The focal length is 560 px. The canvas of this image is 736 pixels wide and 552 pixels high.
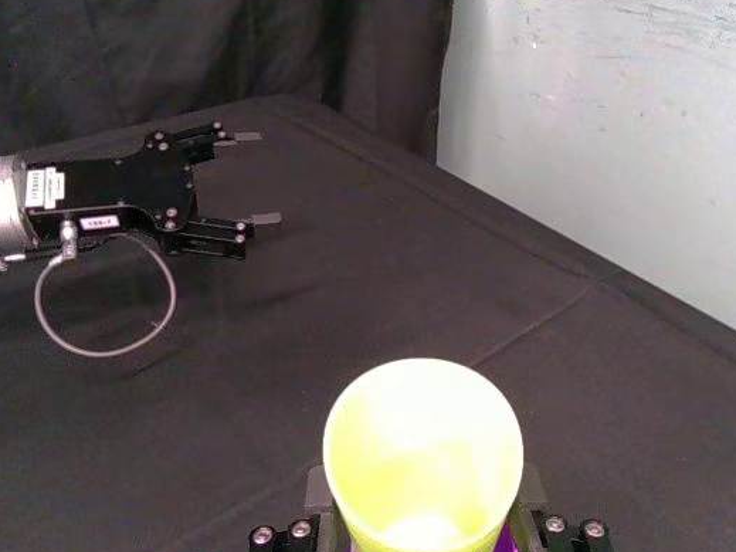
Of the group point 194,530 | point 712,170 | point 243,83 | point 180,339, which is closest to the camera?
point 194,530

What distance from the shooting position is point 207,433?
1.165 ft

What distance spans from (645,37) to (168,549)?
0.72 m

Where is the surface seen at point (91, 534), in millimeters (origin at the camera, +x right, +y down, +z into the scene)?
(-152, 142, 302)

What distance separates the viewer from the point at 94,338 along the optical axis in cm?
42.9

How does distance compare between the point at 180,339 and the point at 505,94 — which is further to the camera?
the point at 505,94

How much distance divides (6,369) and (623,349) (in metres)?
0.45

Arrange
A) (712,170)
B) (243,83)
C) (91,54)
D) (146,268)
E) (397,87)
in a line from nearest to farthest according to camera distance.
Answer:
(146,268) < (712,170) < (91,54) < (243,83) < (397,87)

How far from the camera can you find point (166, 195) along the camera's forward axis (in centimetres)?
35.8

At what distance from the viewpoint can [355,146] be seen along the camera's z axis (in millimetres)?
698

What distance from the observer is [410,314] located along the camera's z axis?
0.44 m

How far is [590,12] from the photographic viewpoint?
71.5 centimetres

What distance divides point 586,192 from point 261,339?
0.59 m

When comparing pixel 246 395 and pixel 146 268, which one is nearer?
pixel 246 395

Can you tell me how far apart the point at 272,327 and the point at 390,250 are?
5.53 inches

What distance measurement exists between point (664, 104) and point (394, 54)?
387 millimetres

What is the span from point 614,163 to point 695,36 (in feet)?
0.60

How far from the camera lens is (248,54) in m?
0.80

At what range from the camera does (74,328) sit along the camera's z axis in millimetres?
438

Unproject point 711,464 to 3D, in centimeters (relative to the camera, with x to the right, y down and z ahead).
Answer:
(20.8, 11.4, 32.4)

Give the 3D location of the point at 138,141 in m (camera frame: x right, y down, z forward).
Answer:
(-0.290, -0.170, 0.724)

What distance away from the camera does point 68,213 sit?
342mm

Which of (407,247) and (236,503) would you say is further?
(407,247)
